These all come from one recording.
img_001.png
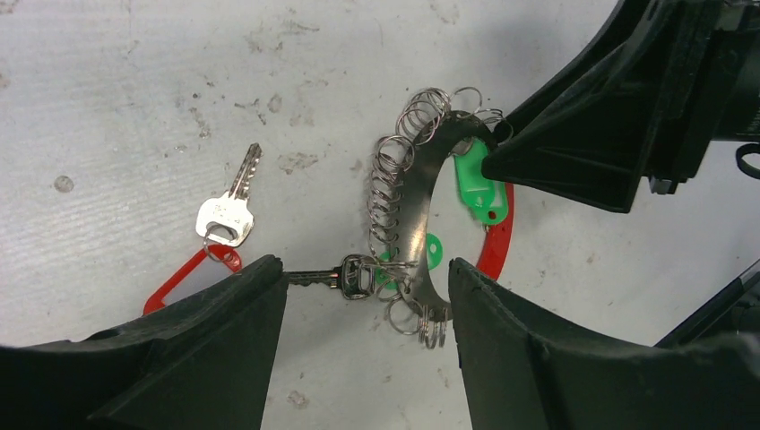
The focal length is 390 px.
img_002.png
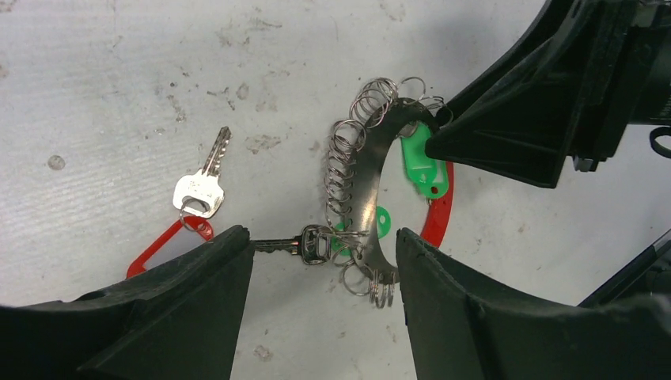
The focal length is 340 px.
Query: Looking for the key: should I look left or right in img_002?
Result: left
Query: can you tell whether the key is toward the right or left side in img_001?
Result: left
